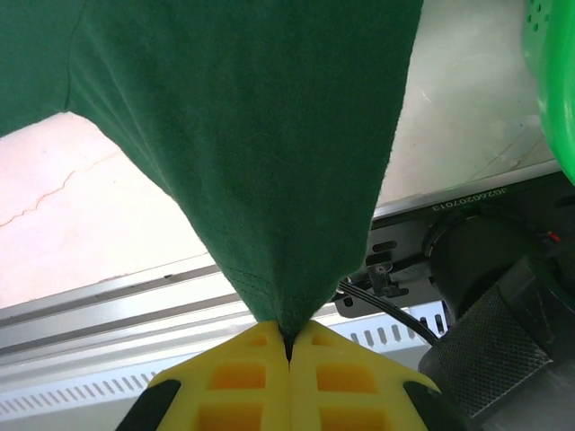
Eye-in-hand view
Q1. how far is it pixel (27, 256) to pixel (473, 169)
Answer in millimetres.
A1. approximately 328 millimetres

Q2. Does the gap between the lens and pixel (473, 169) exceed 90 millimetres?
A2. yes

Q3. which is nearer, pixel (226, 284) or pixel (231, 372)
A3. pixel (231, 372)

Q4. Work out how far pixel (226, 284) is from pixel (45, 167). Answer in millimetres.
A4. approximately 149 millimetres

